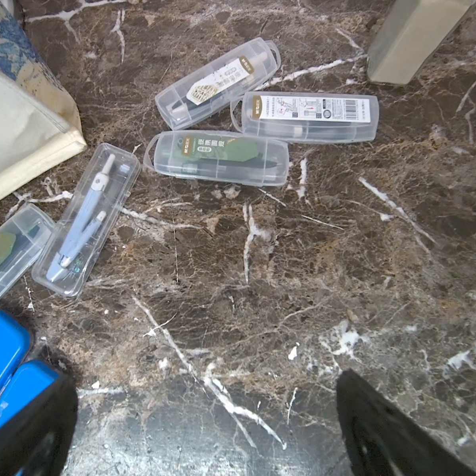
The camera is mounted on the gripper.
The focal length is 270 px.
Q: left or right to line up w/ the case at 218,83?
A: right
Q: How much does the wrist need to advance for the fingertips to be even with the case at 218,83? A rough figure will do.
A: 24 centimeters
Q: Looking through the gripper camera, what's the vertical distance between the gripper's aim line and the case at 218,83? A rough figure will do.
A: up by 10 centimeters
